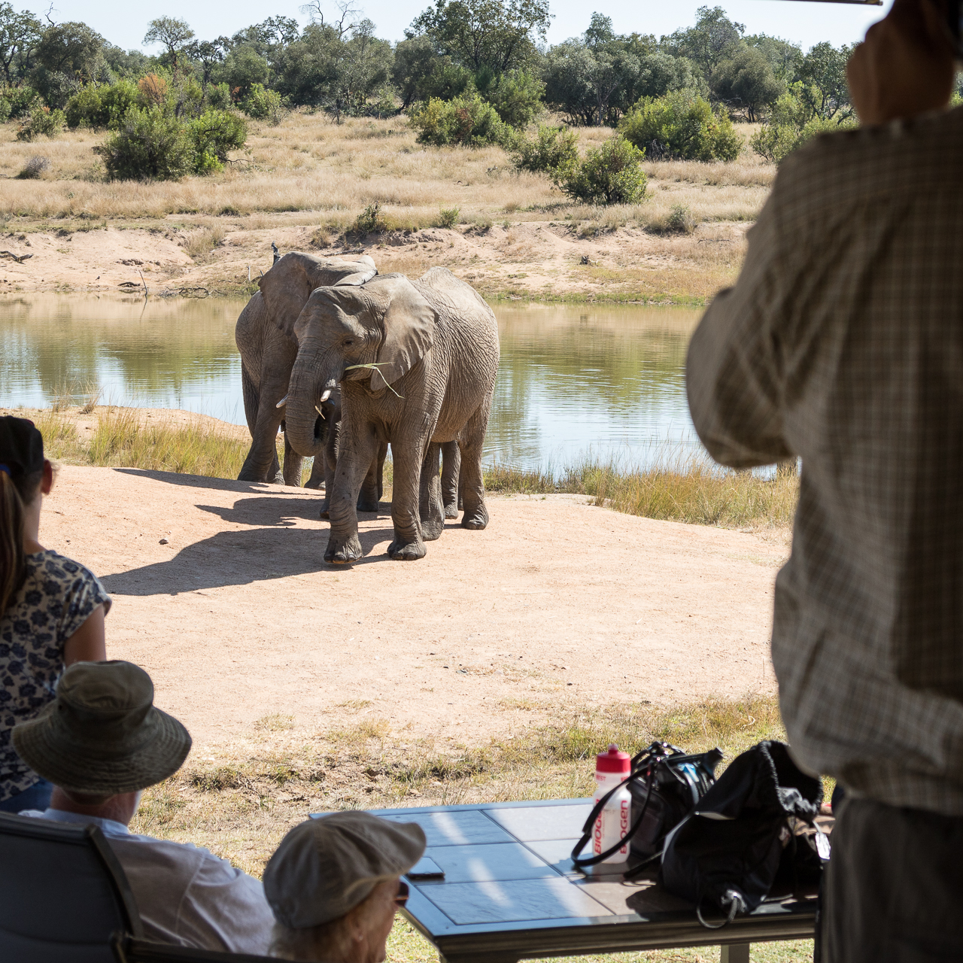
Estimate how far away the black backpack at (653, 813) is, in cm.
319.3
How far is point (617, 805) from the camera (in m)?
3.225
